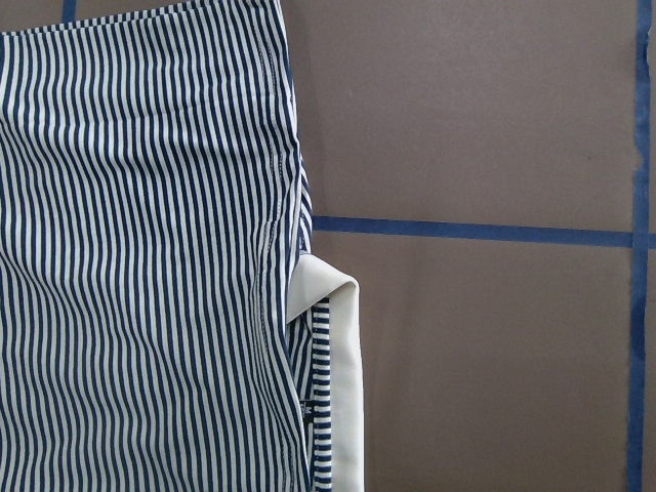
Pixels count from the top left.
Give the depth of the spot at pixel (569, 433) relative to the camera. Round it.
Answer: 30 cm
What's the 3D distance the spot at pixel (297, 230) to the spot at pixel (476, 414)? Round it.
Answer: 16 cm
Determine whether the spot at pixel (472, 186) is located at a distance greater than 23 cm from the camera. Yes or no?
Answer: yes
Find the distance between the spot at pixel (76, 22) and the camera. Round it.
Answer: 33 cm
